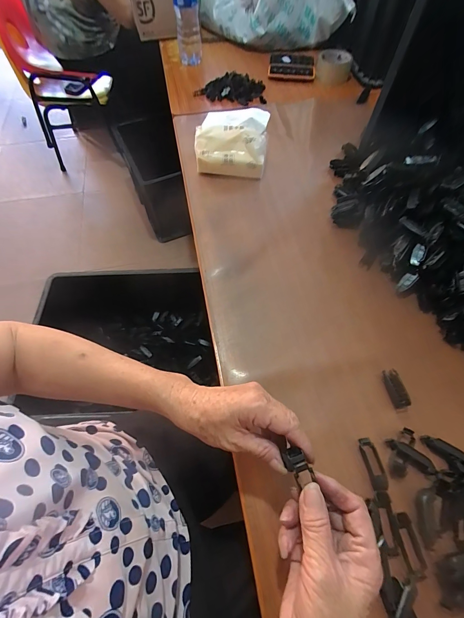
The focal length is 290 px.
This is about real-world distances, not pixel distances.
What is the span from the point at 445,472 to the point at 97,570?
1.255 feet

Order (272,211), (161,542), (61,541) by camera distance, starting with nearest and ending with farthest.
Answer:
1. (61,541)
2. (161,542)
3. (272,211)

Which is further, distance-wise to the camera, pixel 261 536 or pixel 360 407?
pixel 360 407

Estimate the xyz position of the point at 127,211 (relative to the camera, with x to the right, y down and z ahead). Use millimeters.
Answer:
(-519, -486, 1445)

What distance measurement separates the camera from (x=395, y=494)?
1.102 feet

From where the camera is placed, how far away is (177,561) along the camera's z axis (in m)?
0.359

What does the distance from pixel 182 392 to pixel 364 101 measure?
89.7 cm

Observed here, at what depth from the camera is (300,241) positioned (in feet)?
1.721

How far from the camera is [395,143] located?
56.3 centimetres

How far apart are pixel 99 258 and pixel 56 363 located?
118.4cm

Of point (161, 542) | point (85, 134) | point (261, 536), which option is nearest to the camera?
point (261, 536)

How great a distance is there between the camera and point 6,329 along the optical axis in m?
0.314

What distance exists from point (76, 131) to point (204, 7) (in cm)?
105.0

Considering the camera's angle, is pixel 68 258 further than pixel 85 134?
No

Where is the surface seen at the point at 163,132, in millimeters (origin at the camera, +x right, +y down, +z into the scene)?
(-294, -756, 1243)

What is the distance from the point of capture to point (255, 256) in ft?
1.659

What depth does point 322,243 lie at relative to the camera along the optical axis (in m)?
0.524

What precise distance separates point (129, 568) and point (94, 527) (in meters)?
0.059

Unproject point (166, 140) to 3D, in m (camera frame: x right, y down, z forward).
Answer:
(-0.286, -0.737, 1.269)

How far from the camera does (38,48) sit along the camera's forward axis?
4.026ft

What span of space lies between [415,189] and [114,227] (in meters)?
1.287

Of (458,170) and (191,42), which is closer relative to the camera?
(458,170)

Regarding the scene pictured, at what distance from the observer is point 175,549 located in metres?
0.362
